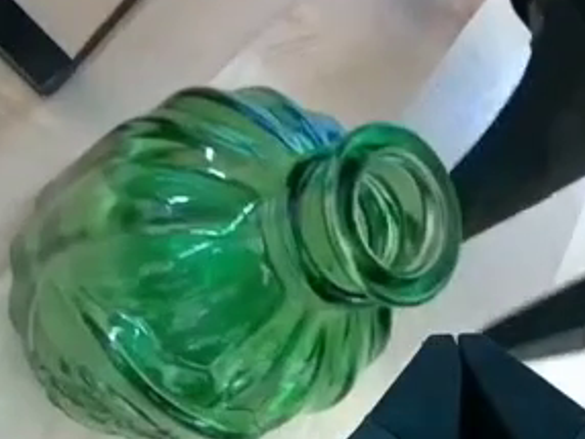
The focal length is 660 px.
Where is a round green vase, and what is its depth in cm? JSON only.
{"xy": [213, 270], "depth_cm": 10.8}
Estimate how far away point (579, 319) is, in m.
0.151
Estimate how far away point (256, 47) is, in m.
0.178
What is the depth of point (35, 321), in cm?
11.5
